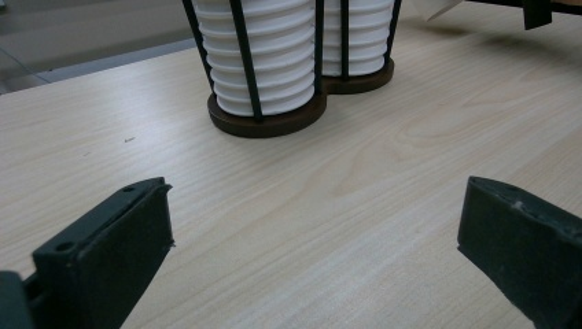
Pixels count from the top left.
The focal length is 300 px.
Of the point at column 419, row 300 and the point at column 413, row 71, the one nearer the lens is the point at column 419, row 300.
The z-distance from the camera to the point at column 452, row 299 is 127 millimetres.
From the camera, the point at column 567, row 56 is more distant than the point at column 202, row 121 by 60 millimetres.
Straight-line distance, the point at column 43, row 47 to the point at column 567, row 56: 1607 millimetres.
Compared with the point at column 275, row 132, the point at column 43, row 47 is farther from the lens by 967 millimetres.
